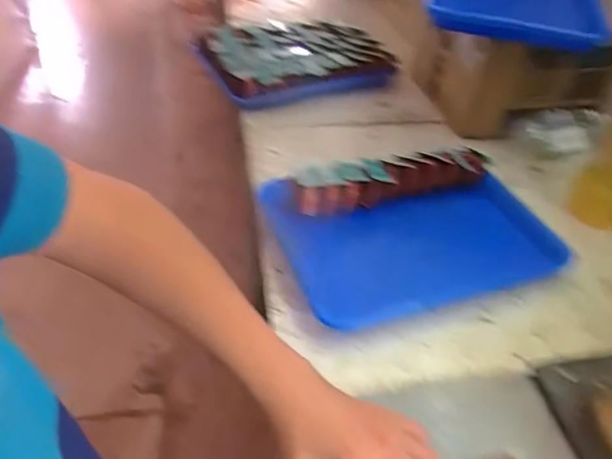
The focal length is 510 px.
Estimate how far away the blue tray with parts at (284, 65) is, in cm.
94.5
